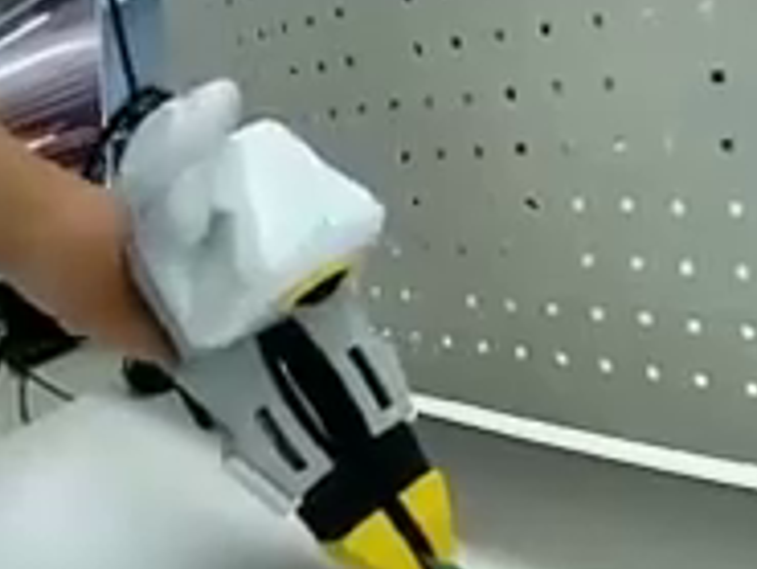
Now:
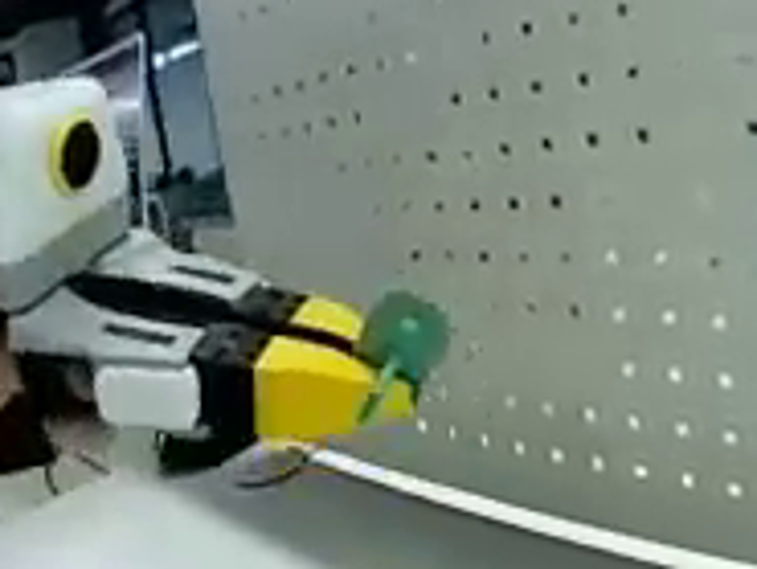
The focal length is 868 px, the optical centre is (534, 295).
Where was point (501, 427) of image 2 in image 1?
[463, 327]
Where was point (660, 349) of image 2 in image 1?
[620, 239]
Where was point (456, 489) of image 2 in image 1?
[419, 393]
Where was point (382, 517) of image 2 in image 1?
hidden
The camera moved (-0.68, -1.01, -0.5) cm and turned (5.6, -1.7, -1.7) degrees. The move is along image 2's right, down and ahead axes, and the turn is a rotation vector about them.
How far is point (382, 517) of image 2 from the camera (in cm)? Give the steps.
Match in image 1: hidden, so can't triangulate
Depth ≈ 50.2 cm
